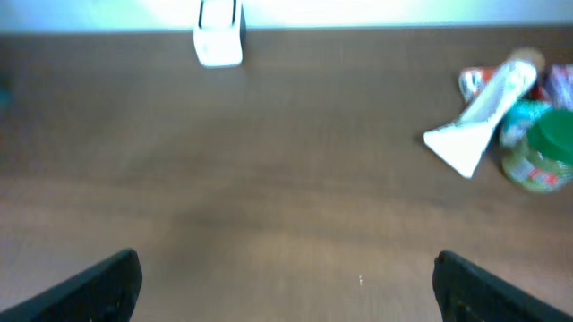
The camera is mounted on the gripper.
In order to align with the white leaf-printed tube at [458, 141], should the arm translate left or right?
[a] right
[b] left
Answer:
a
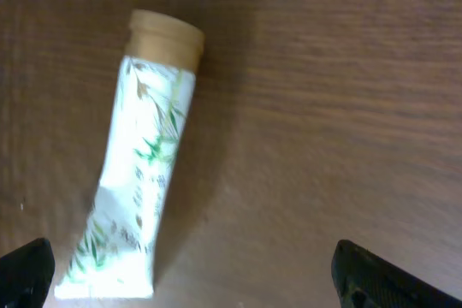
In order to align with the white leaf-printed tube, should the arm translate left or right?
[a] right
[b] left
Answer:
b
